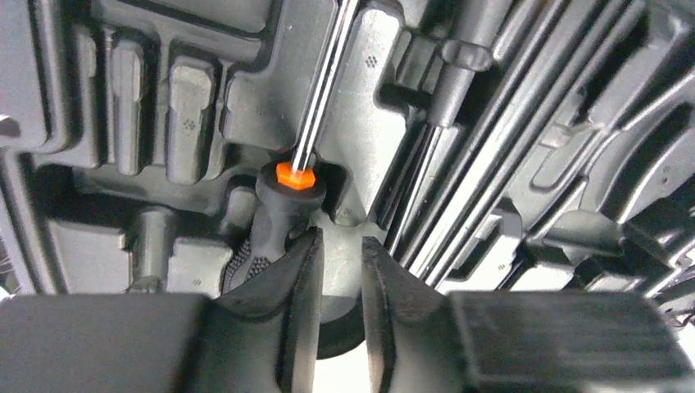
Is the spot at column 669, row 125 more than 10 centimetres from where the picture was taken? Yes.
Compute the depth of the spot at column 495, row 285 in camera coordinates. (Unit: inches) 7 inches.
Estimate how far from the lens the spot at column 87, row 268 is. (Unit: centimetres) 13 centimetres.
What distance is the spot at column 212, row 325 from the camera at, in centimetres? 4 centimetres.
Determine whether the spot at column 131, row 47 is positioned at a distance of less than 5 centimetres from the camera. No.
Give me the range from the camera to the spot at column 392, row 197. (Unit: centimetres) 14 centimetres.
